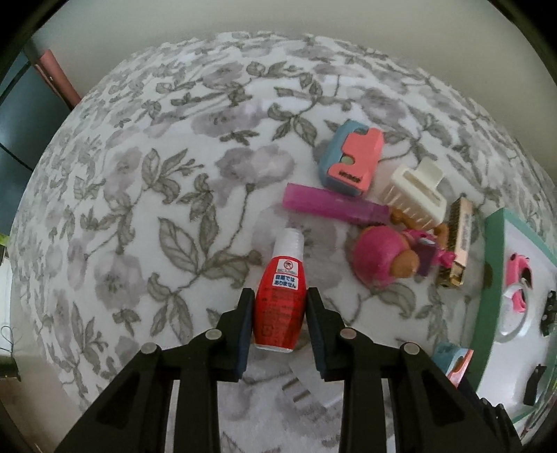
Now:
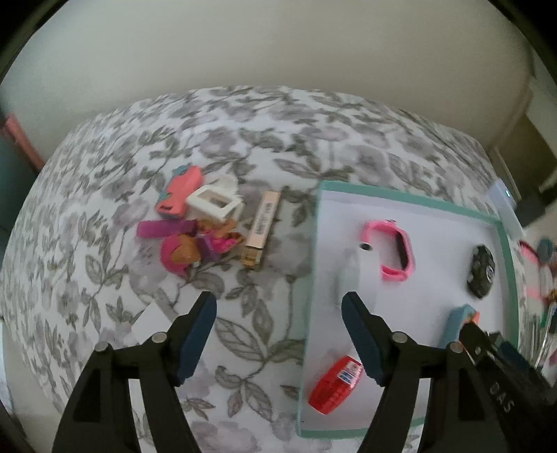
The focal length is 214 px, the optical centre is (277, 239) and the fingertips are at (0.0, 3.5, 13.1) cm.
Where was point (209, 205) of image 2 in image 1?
[423, 196]
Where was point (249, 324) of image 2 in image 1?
[430, 348]
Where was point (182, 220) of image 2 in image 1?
[363, 201]
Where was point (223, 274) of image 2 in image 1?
[415, 287]
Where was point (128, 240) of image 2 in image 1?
[258, 208]
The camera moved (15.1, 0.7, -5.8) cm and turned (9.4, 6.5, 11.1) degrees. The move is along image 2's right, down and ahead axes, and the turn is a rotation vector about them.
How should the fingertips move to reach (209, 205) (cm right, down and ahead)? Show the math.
Same point in image 1: (423, 196)
Lens distortion: too large to triangulate
Estimated depth ≈ 20.1 cm
Right of the camera ≈ -6.7 cm
Down from the camera ≈ -3.4 cm
Offset = (right, down, depth) - fingertips = (-6.7, -3.4, 20.1) - (0.0, 3.5, 13.1) = (-6.7, -6.9, 7.0) cm
Between the fingers? no
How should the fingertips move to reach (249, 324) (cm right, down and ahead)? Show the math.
Same point in image 1: (430, 348)
Lens distortion: too large to triangulate
Estimated depth ≈ 18.1 cm
Right of the camera ≈ -2.6 cm
Down from the camera ≈ 7.6 cm
Offset = (right, down, depth) - fingertips = (-2.6, 7.6, 18.1) - (0.0, 3.5, 13.1) = (-2.6, 4.1, 5.0) cm
Between the fingers? no
